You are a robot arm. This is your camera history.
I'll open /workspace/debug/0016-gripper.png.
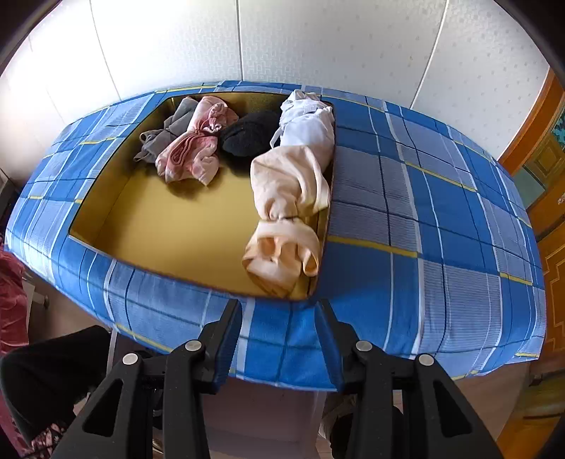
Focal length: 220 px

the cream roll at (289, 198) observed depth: 20 centimeters
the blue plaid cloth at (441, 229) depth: 24 centimeters
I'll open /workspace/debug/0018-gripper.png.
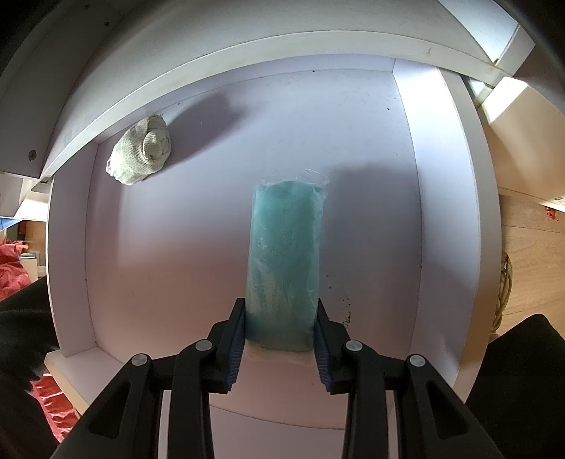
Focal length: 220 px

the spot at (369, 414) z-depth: 4 centimeters
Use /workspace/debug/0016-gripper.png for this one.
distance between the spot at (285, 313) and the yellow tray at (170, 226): 17 centimeters
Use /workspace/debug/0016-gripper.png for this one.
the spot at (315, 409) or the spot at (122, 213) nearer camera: the spot at (122, 213)
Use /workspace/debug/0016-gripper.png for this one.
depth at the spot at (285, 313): 20 centimeters
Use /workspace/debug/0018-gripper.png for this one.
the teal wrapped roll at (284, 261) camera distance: 10 centimeters
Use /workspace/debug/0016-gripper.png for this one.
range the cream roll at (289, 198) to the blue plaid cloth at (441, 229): 22 centimeters
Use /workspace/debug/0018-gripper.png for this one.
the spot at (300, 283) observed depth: 10 centimeters
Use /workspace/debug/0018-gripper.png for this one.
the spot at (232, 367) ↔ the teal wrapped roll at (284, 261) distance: 5 centimeters
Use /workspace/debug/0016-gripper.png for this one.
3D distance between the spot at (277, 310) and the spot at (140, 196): 24 centimeters
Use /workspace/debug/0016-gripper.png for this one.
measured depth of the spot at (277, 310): 20 centimeters
